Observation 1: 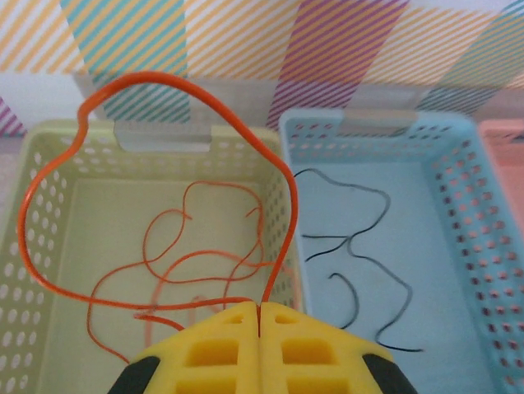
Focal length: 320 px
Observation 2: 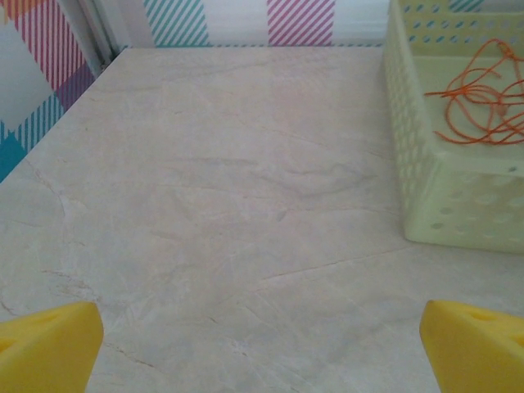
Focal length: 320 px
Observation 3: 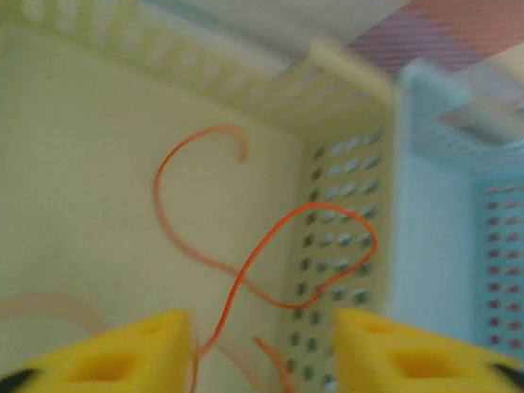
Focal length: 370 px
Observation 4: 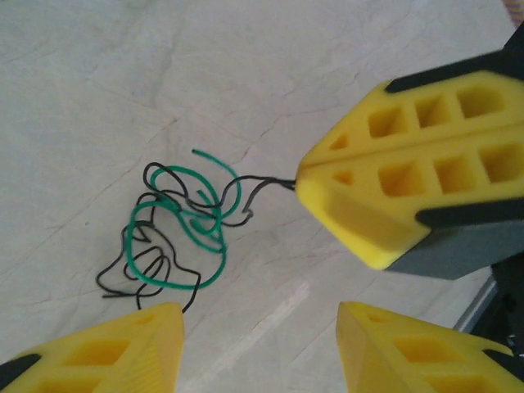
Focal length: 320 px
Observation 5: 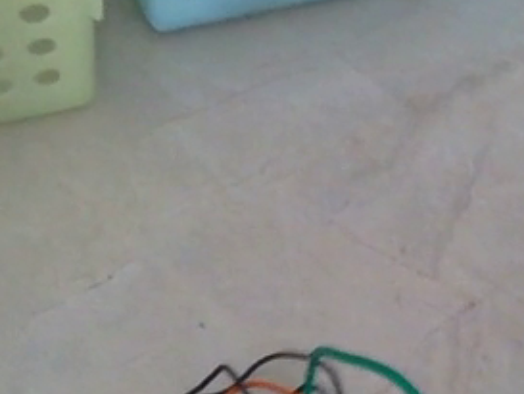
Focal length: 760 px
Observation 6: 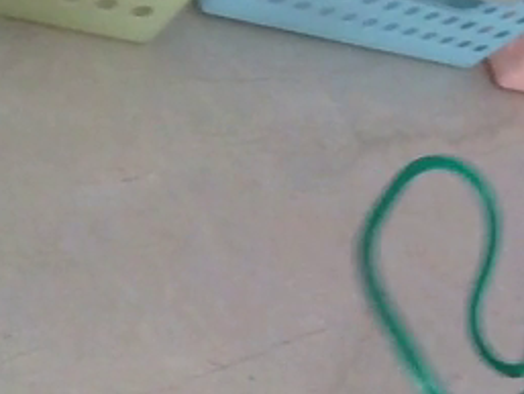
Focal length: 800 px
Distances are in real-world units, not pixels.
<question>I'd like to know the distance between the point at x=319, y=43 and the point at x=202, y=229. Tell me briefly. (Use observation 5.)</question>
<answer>That's roughly 9.3 centimetres.</answer>
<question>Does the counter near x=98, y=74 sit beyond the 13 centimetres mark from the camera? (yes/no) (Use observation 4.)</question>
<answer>yes</answer>
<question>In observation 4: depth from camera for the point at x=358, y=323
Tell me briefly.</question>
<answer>Looks like 7.6 centimetres.</answer>
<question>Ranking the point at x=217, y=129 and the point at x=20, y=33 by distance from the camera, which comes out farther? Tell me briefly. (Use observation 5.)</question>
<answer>Probably the point at x=217, y=129.</answer>
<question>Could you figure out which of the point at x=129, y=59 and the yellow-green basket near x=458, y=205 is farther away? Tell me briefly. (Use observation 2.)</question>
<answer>The point at x=129, y=59 is further.</answer>
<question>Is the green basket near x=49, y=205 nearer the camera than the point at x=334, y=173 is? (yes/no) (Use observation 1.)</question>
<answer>yes</answer>
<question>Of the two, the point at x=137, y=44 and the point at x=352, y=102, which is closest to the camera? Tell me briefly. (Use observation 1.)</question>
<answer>The point at x=137, y=44, it seems.</answer>
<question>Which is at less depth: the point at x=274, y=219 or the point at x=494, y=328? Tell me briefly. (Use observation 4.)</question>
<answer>It's the point at x=274, y=219.</answer>
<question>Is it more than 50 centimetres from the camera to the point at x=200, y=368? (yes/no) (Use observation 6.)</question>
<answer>no</answer>
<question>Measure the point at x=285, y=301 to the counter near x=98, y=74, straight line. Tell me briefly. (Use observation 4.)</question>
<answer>Just about 19.6 centimetres.</answer>
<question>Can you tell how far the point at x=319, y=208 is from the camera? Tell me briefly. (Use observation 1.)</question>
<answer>It's 35.0 centimetres away.</answer>
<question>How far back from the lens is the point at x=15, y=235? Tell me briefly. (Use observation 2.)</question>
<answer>Roughly 24.5 centimetres from the viewpoint.</answer>
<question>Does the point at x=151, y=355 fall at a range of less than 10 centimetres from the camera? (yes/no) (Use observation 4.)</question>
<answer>yes</answer>
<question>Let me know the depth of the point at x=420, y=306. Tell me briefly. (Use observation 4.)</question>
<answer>The depth is 28.3 centimetres.</answer>
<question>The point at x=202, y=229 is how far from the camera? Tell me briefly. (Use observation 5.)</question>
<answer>Maybe 26.0 centimetres.</answer>
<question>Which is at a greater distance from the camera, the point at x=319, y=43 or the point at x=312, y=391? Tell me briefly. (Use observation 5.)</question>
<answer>That would be the point at x=319, y=43.</answer>
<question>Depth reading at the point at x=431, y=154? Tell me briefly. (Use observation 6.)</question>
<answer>I'd say 42.9 centimetres.</answer>
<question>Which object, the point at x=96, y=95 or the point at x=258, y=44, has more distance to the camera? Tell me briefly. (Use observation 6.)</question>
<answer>The more distant is the point at x=258, y=44.</answer>
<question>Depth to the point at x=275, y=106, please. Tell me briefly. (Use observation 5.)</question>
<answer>Close to 28.7 centimetres.</answer>
